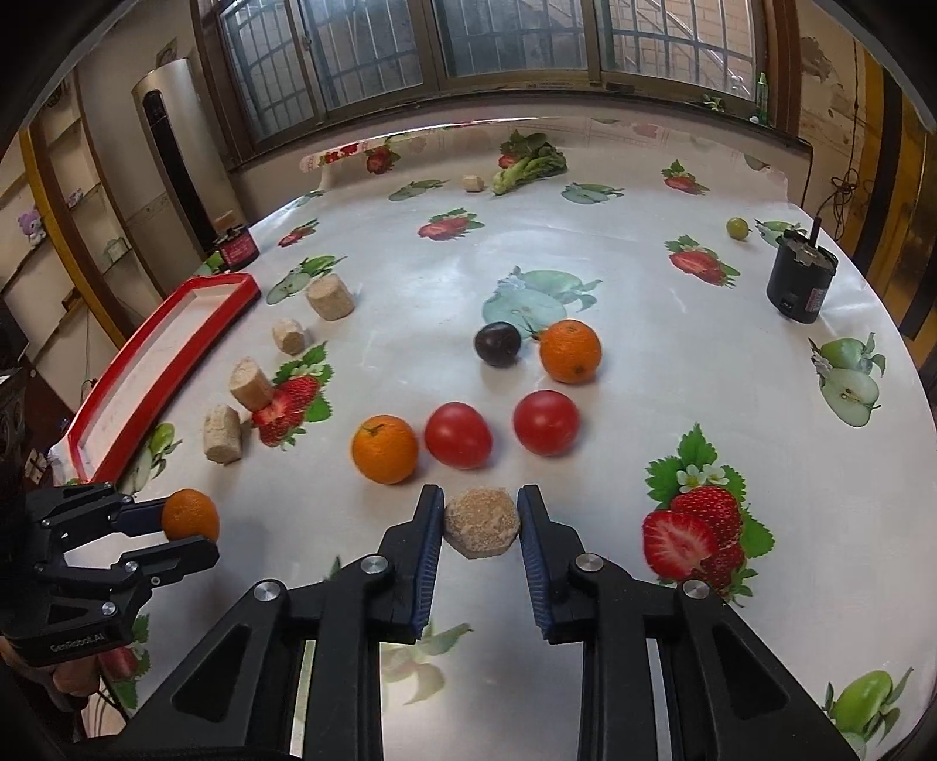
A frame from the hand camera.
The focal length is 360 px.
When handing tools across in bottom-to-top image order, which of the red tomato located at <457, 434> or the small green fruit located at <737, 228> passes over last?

the small green fruit

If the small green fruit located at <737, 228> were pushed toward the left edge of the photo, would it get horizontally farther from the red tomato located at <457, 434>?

no

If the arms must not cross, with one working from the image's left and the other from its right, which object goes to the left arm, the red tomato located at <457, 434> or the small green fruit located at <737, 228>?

the red tomato

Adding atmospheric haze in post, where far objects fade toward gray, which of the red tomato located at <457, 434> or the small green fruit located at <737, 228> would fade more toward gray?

the small green fruit

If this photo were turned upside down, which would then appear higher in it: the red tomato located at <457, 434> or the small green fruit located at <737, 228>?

the red tomato

